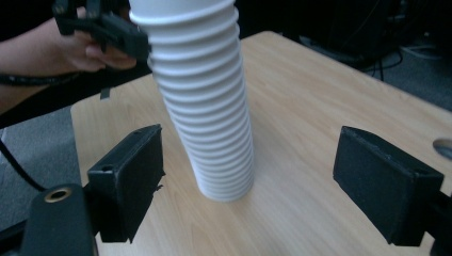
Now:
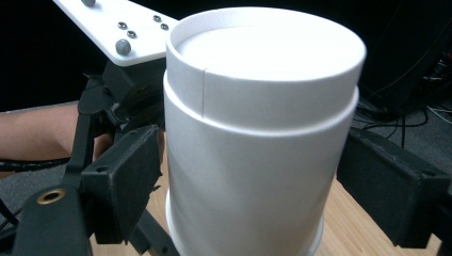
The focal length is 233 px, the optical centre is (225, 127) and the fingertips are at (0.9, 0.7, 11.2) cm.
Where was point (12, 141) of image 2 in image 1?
[18, 54]
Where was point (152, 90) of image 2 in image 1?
out of view
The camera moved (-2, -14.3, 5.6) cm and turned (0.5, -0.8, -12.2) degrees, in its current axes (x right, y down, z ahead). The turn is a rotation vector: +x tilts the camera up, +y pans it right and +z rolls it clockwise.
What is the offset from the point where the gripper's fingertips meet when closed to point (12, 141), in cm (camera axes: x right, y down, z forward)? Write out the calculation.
Match in image 1: (18, 54)
Lens distortion: small
With the camera's turn undone = (18, 54) rotated by (-0.5, 0.8, 12.2) degrees = (44, 16)
Parallax in y = 16 - 141 = -125 px
Pixels from centre = 16 - 127 = -111 px
Depth = (focal length × move down - pixels from centre × move ahead) / parallax = (233 × (-14.3) - (-111) × 5.6) / (-125) = (-3331.9 - (-621.6)) / (-125) = -2710.3 / (-125) = 21.7 cm
Right of the camera ≈ -20.1 cm
Down from the camera ≈ 1.3 cm
Offset = (right, down, depth) - fingertips = (-20.1, 1.3, 21.7) - (0.9, 0.7, 11.2) = (-21.0, 0.6, 10.5) cm
Is that point where the fingertips would close? no
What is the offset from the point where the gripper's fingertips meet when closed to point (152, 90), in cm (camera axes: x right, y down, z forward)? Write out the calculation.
Match in image 1: out of view, so can't triangulate
Depth by eye ≈ 14.9 cm
Right of the camera = (x - centre x) × depth / focal length = (152 - 225) × 14.9 / 233 = -4.7 cm
Down from the camera = (y - centre y) × depth / focal length = (90 - 127) × 14.9 / 233 = -2.4 cm
Offset = (right, down, depth) - fingertips = (-4.7, -2.4, 14.9) - (0.9, 0.7, 11.2) = (-5.6, -3.1, 3.7) cm
Is that point where the fingertips would close? no
